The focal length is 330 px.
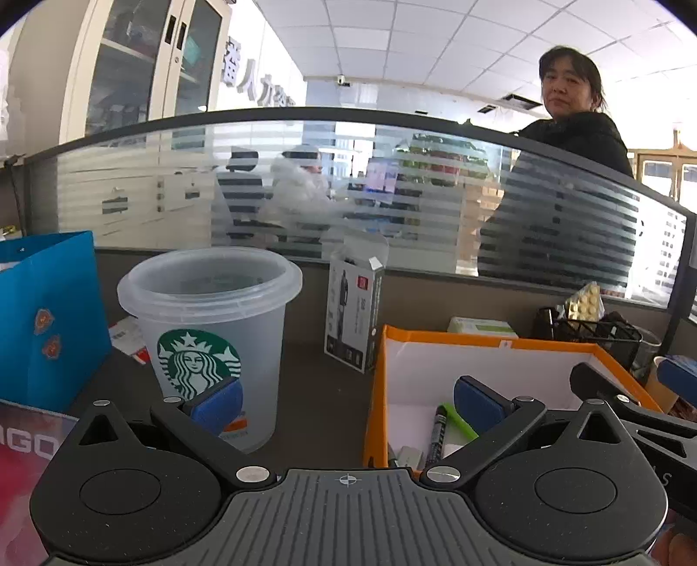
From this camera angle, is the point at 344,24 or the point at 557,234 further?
the point at 344,24

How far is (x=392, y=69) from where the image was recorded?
3.43 metres

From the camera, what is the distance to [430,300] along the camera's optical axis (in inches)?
18.20

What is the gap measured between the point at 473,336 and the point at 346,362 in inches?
7.43

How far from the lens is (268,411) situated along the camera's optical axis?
0.957 feet

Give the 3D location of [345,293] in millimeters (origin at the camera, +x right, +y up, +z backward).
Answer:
(-6, 10, -419)

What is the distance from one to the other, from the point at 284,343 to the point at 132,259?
312mm

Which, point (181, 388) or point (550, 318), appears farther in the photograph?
point (550, 318)

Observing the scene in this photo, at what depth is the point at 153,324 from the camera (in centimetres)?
20.7

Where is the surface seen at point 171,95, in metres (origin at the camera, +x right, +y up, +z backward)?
(-0.581, 0.670, -0.787)

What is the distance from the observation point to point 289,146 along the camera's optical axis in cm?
40.6

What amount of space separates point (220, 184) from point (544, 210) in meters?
0.48

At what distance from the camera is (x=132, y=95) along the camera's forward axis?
634mm

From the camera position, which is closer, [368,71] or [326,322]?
[326,322]

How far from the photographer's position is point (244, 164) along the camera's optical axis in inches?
16.47

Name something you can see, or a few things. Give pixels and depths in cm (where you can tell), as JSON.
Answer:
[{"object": "small upright carton", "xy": [353, 317], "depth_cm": 42.1}, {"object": "black marker pen", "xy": [437, 429], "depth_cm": 31.8}, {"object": "clear plastic cup", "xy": [209, 331]}, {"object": "orange-rimmed box", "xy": [488, 341], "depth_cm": 33.4}, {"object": "green strip", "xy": [458, 421]}]

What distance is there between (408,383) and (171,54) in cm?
114.8

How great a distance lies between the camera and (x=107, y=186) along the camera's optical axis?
435mm
